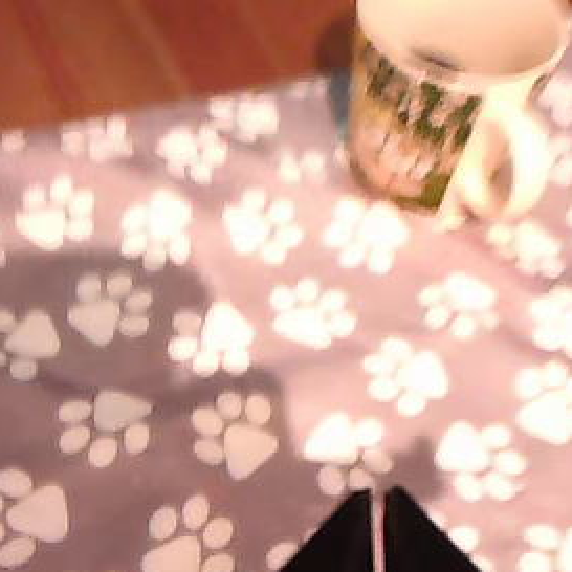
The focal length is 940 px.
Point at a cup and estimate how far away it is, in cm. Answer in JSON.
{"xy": [464, 28], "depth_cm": 40.9}
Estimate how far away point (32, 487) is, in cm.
31.6
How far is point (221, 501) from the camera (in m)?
0.322
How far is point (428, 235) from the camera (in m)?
0.396
